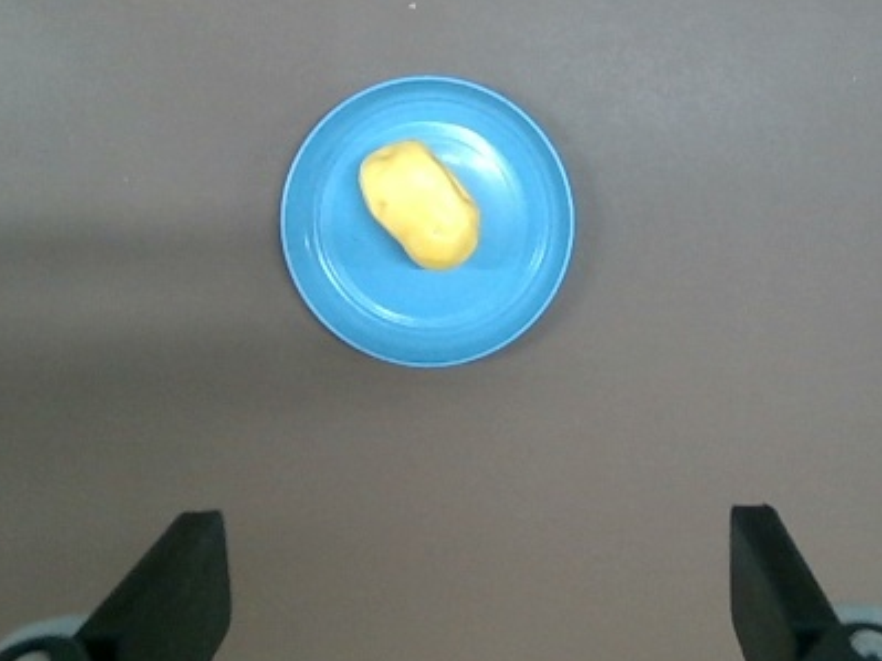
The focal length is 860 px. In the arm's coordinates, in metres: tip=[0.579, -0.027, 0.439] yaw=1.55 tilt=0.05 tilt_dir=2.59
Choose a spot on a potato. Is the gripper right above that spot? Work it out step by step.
Potato: at (418, 211)
Spot straight below the gripper: (498, 253)
Gap right in the image ~ -0.049 m
Gap up in the image ~ 0.033 m
Image right, in the arm's axes = (cos(yaw), sin(yaw)) = (cos(1.55), sin(1.55)) = (0.021, 1.000)
Image up, in the arm's axes = (-sin(yaw), cos(yaw)) = (-1.000, 0.021)
Move = gap right * image right + gap up * image up = -0.049 * (0.021, 1.000) + 0.033 * (-1.000, 0.021) = (-0.034, -0.048) m
Goal = tip + move = (0.579, -0.027) + (-0.034, -0.048) = (0.545, -0.075) m
Distance to move = sqrt((-0.034)**2 + (-0.048)**2) = 0.059 m
Lined up (within 0.02 m)? 0.059 >= 0.02, so no
